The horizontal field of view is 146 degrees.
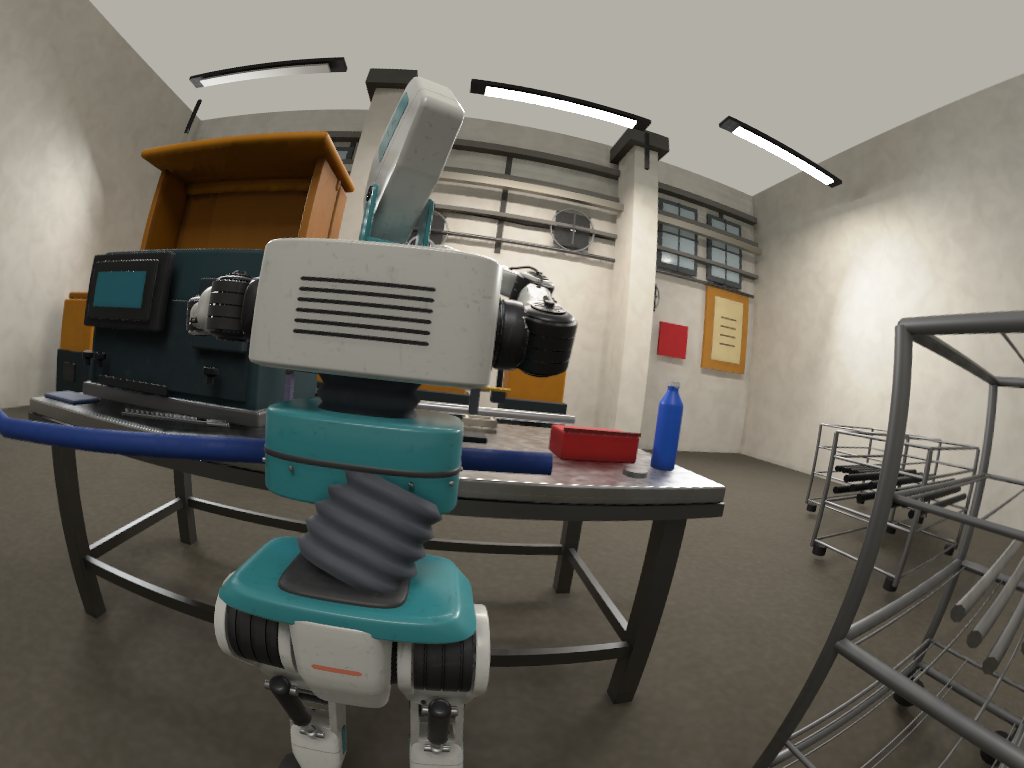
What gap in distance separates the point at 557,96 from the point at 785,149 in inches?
127.10

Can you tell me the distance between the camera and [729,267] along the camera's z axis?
22.447ft

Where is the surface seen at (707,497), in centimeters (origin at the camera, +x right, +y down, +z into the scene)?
(54.1, 31.4, 99.2)

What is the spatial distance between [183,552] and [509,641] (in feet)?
5.577

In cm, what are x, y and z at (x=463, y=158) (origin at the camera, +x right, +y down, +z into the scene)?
(-83.6, -388.8, 614.8)

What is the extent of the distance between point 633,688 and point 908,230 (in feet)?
21.732

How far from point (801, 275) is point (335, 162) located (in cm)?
755.4

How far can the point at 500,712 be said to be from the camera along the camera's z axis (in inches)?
39.59

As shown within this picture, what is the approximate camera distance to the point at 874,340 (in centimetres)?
422.7

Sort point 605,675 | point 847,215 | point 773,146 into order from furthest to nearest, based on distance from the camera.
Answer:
point 847,215 > point 773,146 > point 605,675

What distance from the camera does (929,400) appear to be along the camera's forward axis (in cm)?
320.6

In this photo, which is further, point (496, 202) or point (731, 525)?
point (496, 202)

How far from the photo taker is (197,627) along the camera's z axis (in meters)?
1.008

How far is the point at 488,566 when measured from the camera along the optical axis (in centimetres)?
210.5

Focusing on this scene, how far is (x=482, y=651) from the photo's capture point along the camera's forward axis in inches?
16.94

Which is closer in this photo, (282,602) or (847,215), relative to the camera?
(282,602)

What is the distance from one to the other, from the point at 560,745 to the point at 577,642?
59.4 centimetres

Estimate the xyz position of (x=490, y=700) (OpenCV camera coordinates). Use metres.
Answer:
(-0.073, 1.067, 1.061)

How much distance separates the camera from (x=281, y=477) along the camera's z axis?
0.444 meters

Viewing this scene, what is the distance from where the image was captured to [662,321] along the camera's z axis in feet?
22.432

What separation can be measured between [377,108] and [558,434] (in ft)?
19.320

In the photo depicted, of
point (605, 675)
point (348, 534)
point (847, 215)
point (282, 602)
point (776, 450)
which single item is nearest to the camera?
point (282, 602)

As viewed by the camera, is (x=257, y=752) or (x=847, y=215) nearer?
(x=257, y=752)
